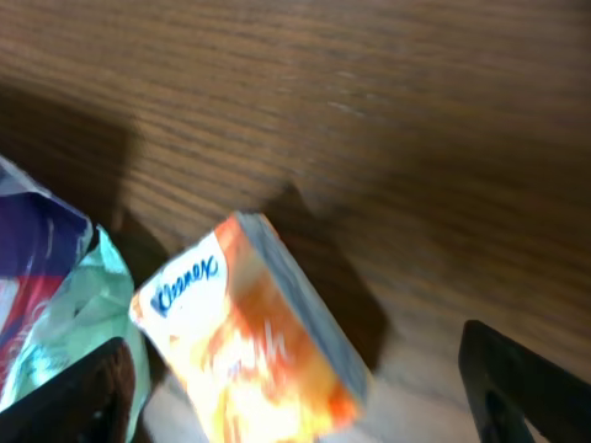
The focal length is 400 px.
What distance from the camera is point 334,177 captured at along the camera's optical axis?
15.1 cm

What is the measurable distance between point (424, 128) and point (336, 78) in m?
0.038

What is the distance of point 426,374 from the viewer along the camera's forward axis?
0.140 metres

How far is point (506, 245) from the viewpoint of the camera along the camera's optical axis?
0.135 metres

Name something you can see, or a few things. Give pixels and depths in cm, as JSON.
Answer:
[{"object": "orange packet", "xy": [253, 332], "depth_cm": 12.4}]

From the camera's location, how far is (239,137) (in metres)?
0.162

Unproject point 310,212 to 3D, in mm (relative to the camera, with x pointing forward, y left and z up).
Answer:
(153, -6, 4)

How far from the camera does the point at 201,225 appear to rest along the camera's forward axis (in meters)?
0.164

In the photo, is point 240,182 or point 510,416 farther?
point 240,182

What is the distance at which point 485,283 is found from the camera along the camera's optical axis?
136mm

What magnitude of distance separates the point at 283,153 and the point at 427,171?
0.177 feet

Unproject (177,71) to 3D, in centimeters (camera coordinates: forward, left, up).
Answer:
(17.0, 5.1, 6.5)

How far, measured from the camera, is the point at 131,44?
0.581 feet

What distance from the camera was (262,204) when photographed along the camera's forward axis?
158 millimetres

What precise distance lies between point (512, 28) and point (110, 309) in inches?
6.68

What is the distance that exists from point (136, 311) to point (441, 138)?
122mm

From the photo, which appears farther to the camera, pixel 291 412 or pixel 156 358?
pixel 156 358

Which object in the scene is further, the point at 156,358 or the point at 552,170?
the point at 156,358
